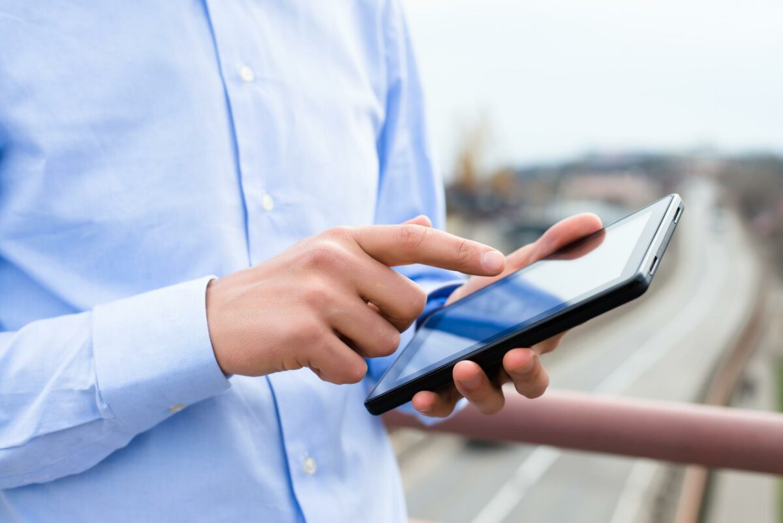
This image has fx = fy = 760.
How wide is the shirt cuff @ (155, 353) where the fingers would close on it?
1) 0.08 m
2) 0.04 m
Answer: 1
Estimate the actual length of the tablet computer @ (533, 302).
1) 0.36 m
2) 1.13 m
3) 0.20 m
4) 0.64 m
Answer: 3
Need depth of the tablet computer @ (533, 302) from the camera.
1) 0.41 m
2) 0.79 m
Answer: 1
